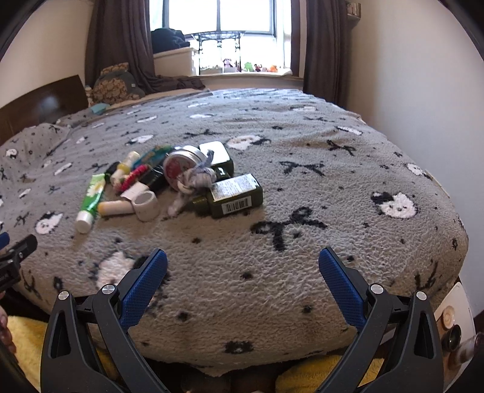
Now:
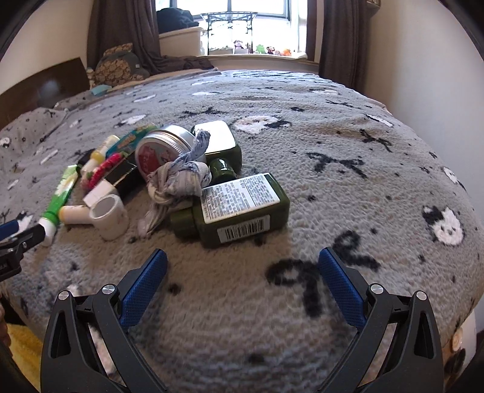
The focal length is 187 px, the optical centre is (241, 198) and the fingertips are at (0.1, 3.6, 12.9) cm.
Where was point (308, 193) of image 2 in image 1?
[277, 187]
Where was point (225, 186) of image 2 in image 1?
[224, 182]
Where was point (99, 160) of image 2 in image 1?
[126, 170]
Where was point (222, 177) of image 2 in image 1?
[222, 178]
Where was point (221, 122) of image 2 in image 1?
[218, 142]
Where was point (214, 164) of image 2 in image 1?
[216, 171]
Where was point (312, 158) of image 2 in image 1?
[283, 165]
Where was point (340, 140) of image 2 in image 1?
[308, 150]
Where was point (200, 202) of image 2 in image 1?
[210, 191]
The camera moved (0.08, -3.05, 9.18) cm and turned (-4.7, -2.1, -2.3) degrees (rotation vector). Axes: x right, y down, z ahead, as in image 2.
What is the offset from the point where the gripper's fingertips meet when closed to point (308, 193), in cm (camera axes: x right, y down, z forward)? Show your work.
Match in image 1: (277, 187)
Lens distortion: small
Without the rotation = (277, 187) rotated by (4.7, 2.1, 2.3) degrees = (285, 173)
Disparity in x = 285 - 308 = -23 px
Pixels from centre = 285 - 241 = 44 px
Depth = (focal length · move right - pixels from centre · move ahead) / disparity = (187 · 0.08 - 44 · 9.18) / (-23) = (14.96 - 403.92) / (-23) = -388.96 / (-23) = 16.9 cm
Right of the camera ≈ 6.3 cm
Down from the camera ≈ -0.5 cm
From the fingertips = (right, down, depth) - fingertips = (6.3, -0.5, 16.9) - (0.1, 3.6, 12.9) = (6.2, -4.1, 4.0) cm
If I closed now, would that point be between the fingertips? no
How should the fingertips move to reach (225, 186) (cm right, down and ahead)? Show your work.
Match in image 1: (224, 182)
Lens distortion: small
Without the rotation = (224, 182) rotated by (4.7, 2.1, 2.3) degrees = (232, 166)
Disparity in y = 166 - 186 = -20 px
Pixels from centre = 166 - 198 = -32 px
Depth = (focal length · move down - pixels from centre · move ahead) / disparity = (187 · (-3.05) - (-32) · 9.18) / (-20) = (-570.35 - (-293.76)) / (-20) = -276.59 / (-20) = 13.8 cm
Right of the camera = (x - centre x) · depth / focal length = (225 - 241) · 13.8 / 187 = -1.2 cm
Down from the camera = (y - centre y) · depth / focal length = (186 - 198) · 13.8 / 187 = -0.9 cm
From the fingertips = (right, down, depth) - fingertips = (-1.2, -0.9, 13.8) - (0.1, 3.6, 12.9) = (-1.3, -4.5, 0.9) cm
If I closed now, would that point be between the fingertips? no
